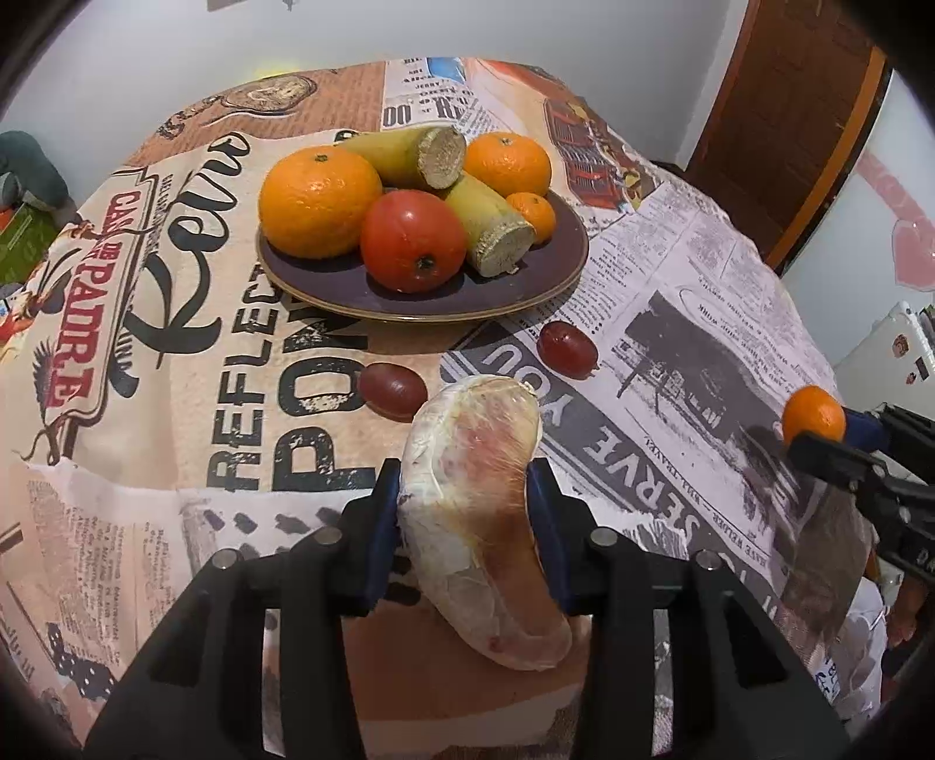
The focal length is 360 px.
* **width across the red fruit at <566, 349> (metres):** 0.029
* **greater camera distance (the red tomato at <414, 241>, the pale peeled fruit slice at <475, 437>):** red tomato
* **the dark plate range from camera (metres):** 0.161
